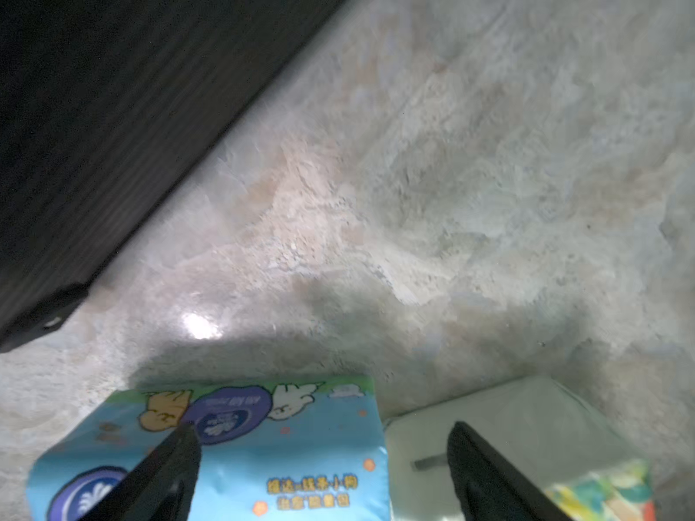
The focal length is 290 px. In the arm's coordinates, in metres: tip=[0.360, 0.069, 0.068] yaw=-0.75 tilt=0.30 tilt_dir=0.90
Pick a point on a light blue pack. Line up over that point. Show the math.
Light blue pack: pixel (289, 436)
Going straight down, the gripper lands at: (326, 346)
Error right in the picture ≈ -0.014 m
Error up in the picture ≈ -0.016 m
Picture right, in the arm's axes = (cos(yaw), sin(yaw)) = (cos(-0.75), sin(-0.75)) = (0.732, -0.682)
Picture up, in the arm's axes = (-sin(yaw), cos(yaw)) = (0.682, 0.732)
Move = error right · picture right + error up · picture up = -0.014 · (0.732, -0.682) + (-0.016) · (0.682, 0.732) = (-0.021, -0.002) m
Goal = tip + move = (0.360, 0.069) + (-0.021, -0.002) = (0.339, 0.067) m
Length of the move = √((-0.021)² + (-0.002)²) = 0.021 m
Lined up to begin with (within 0.02 m)? 0.021 ≥ 0.02, so no
